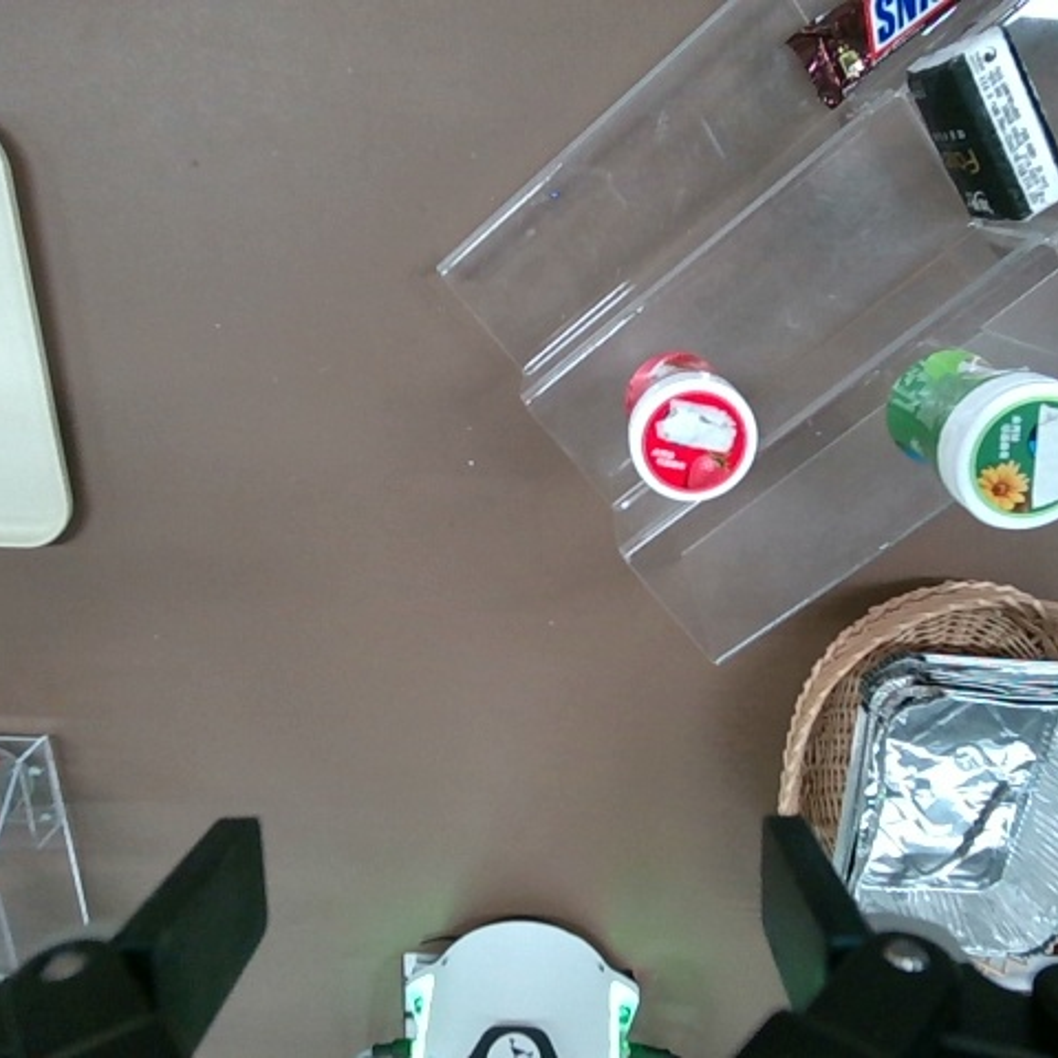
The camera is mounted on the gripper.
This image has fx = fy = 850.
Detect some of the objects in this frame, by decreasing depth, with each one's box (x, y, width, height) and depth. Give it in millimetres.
- clear plastic bin: [439, 0, 575, 373], 475 mm
- red and white cup: [626, 350, 132, 153], 363 mm

